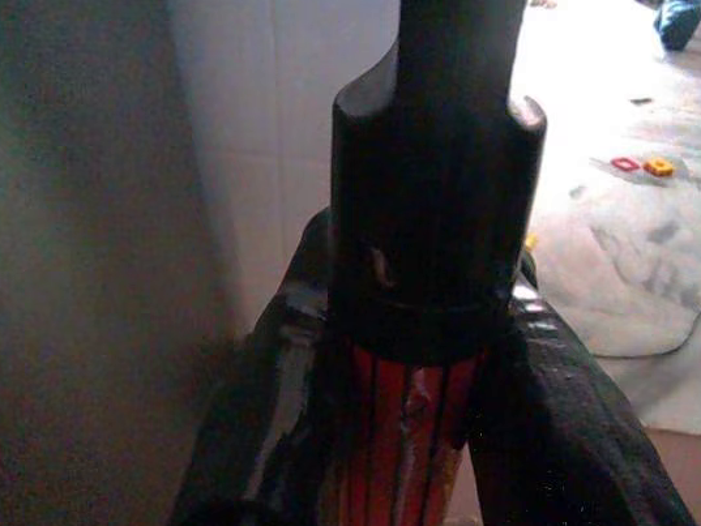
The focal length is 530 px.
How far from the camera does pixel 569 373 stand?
0.213 ft

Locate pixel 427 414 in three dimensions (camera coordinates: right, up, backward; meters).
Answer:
(0.011, -0.021, -0.073)

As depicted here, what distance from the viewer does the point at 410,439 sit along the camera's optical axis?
7.6 cm

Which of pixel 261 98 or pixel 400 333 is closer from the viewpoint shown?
pixel 400 333

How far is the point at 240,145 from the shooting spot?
71.6 cm

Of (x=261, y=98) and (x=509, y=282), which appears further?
(x=261, y=98)

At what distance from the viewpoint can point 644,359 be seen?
3.514 feet

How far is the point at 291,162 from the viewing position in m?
0.72

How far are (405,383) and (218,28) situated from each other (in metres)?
0.64

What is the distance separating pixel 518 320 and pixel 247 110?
0.66 metres

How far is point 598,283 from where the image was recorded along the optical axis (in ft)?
4.08

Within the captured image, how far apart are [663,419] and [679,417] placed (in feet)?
0.11

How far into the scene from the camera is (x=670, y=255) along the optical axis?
1339 millimetres

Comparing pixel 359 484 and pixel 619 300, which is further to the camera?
pixel 619 300

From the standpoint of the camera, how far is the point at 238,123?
69.5 cm

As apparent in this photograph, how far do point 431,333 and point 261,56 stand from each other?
63.2cm

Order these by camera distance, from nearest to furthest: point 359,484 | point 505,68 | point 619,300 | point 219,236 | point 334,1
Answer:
point 505,68, point 359,484, point 334,1, point 219,236, point 619,300

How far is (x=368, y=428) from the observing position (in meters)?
0.08

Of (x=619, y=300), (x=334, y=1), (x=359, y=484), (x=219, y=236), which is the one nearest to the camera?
(x=359, y=484)

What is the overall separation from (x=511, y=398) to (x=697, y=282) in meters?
1.45

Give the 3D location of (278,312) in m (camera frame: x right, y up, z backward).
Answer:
(-0.010, -0.007, -0.072)

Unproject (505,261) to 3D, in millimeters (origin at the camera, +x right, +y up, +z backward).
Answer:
(18, 0, -63)
